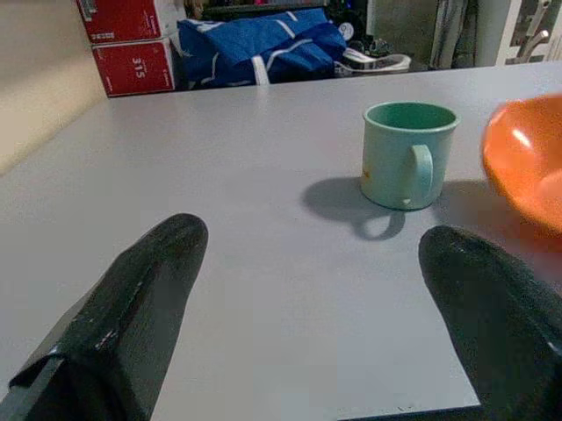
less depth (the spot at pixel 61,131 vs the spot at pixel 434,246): The spot at pixel 434,246.
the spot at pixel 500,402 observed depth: 0.070 m.
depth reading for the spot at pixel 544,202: 0.323 m.
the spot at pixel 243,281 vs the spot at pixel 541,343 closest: The spot at pixel 541,343.
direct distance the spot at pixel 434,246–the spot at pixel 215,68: 0.782 m.
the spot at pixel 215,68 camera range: 0.780 m.
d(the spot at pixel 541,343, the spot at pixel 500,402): 0.020 m.
